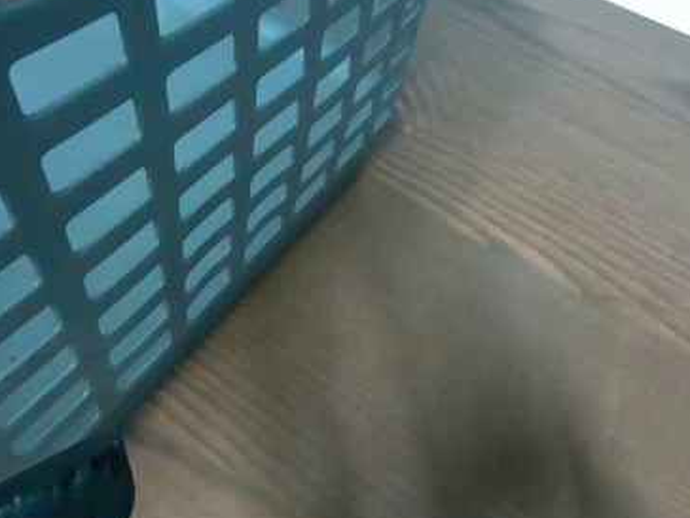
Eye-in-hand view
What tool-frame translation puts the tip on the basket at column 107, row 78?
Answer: 0.067 metres left, 0.048 metres up and 0.064 metres forward in the hand's frame.
